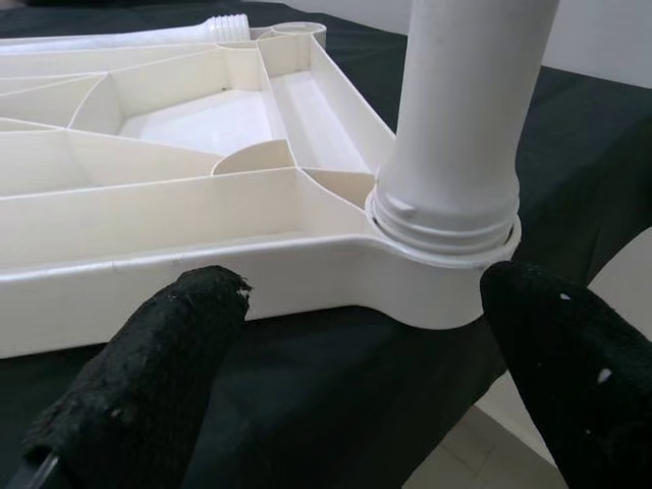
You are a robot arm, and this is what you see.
<question>Depth to point <104, 289>, please. A rough figure will do.</question>
<answer>Depth: 4 inches.</answer>
<question>How far from the camera would you say point <233, 80> is? A rough figure will do.</question>
<answer>Maybe 12 inches.</answer>
<question>Please report the distance between the lens and point <23, 234>. A rough figure will do.</question>
<answer>It's 5 inches away.</answer>
